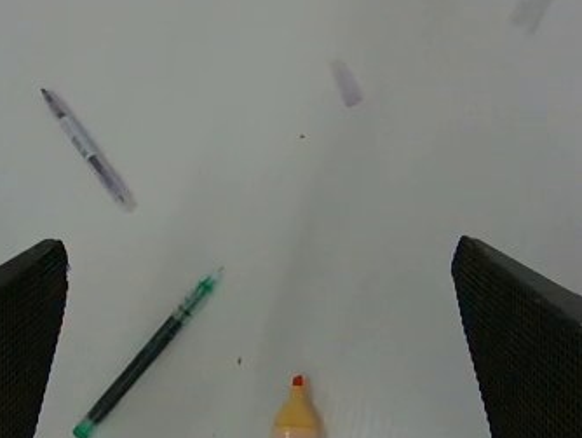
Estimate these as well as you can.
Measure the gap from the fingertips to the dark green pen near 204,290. 25.1 centimeters
